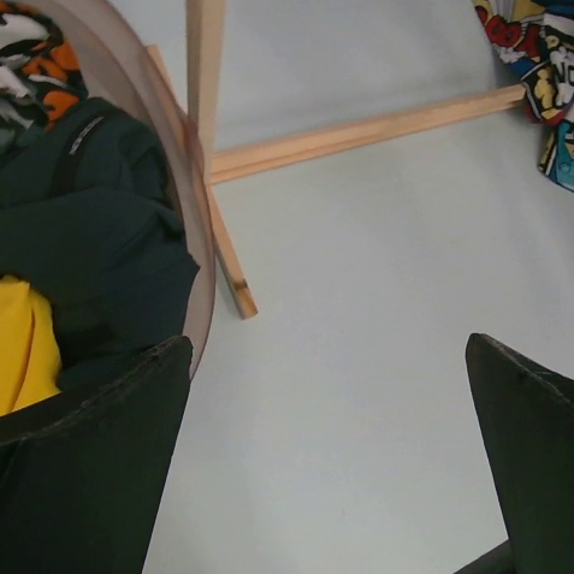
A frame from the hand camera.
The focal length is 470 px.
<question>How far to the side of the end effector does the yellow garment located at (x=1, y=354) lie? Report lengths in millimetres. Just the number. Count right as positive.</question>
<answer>-199</answer>
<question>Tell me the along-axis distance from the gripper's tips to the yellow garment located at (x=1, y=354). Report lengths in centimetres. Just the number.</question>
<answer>6.8</answer>
